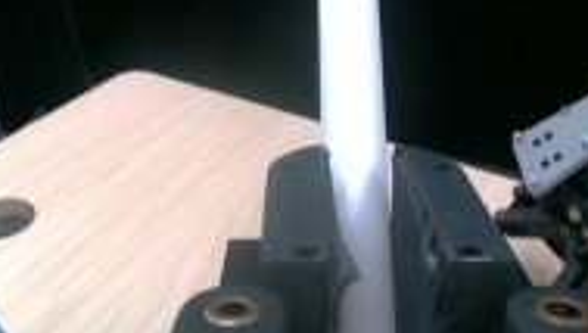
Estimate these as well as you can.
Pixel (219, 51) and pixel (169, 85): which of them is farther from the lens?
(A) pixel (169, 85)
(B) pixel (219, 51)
B
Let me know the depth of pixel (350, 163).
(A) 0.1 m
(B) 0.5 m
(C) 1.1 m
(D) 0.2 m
A
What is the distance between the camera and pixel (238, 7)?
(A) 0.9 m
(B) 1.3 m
B
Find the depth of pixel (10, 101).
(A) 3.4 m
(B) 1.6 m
B
